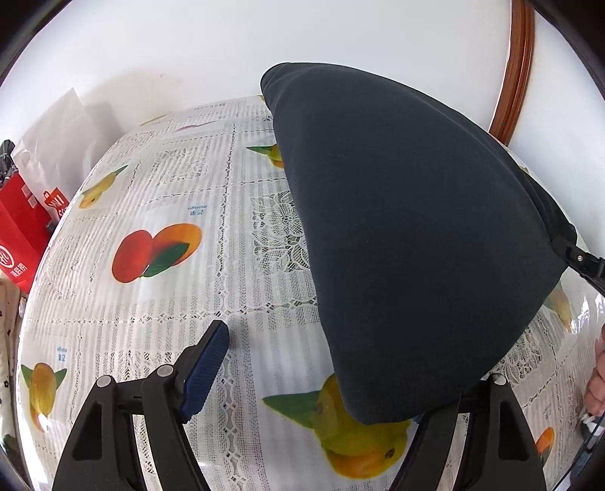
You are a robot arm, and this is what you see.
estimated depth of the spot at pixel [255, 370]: 0.11 m.
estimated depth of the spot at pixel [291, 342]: 0.12 m.
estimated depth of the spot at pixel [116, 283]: 0.13 m.
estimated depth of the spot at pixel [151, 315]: 0.12 m.
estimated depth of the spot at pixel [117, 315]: 0.12 m.
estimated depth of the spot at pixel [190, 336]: 0.12 m.
